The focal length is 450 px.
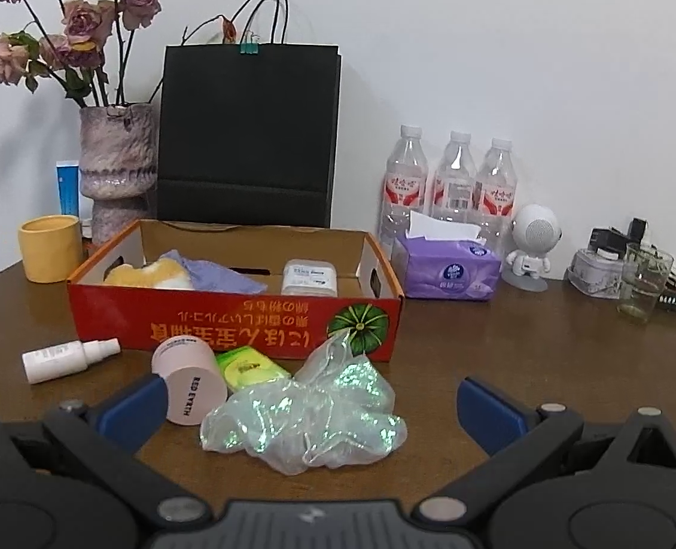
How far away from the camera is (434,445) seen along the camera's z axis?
0.33 m

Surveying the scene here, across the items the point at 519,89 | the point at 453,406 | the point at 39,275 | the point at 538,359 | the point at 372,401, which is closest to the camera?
the point at 372,401

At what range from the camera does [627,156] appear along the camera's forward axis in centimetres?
66.2

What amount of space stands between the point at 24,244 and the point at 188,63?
34.9 centimetres

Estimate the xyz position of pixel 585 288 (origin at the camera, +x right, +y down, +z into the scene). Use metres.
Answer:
(0.427, 0.024, 0.682)

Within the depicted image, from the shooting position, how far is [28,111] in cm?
69.9

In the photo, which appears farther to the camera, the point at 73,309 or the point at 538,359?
the point at 538,359

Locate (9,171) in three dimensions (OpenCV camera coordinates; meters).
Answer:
(-0.700, -0.222, 0.746)

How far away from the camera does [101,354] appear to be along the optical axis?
37.3cm

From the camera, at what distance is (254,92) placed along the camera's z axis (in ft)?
1.85

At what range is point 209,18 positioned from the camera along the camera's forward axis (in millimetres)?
632

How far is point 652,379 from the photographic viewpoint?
43.1 centimetres

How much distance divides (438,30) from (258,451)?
65.0 centimetres

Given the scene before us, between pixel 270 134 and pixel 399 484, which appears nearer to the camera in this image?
pixel 399 484

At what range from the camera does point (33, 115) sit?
70.3 centimetres

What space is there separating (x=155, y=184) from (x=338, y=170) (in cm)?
30.3

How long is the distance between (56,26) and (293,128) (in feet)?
1.84

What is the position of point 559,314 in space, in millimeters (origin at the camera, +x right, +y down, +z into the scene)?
(324, 59, 594)

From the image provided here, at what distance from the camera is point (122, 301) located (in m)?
0.39

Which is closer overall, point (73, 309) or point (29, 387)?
point (29, 387)

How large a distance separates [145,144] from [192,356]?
45.4 centimetres

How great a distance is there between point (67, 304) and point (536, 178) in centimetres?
73.9

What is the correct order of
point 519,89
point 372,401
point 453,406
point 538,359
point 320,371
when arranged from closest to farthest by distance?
1. point 372,401
2. point 320,371
3. point 453,406
4. point 538,359
5. point 519,89
